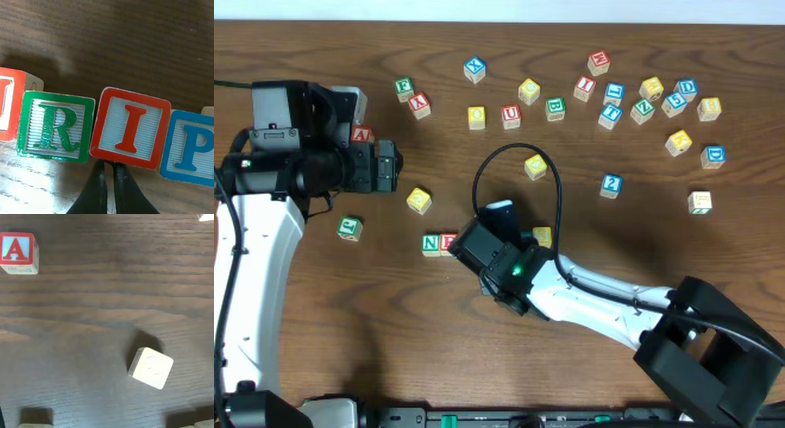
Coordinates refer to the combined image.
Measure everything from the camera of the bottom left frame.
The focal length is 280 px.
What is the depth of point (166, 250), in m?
0.305
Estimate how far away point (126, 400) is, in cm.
27.9
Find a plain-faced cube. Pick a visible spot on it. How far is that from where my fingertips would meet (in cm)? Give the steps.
Where the fingertips would meet: at (133, 420), depth ≈ 9.5 cm
Plain-faced cube: at (151, 366), depth ≈ 25.6 cm
Ahead = object depth - fingertip depth = 25.6 - 9.5 = 16.1 cm
Right of the fingertips ≈ 1.5 cm
Down from the fingertips ≈ 0.8 cm
Distance = sqrt(ahead^2 + right^2 + down^2) = sqrt(16.1^2 + 1.5^2 + 0.8^2) = 16.2 cm
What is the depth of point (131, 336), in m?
0.287
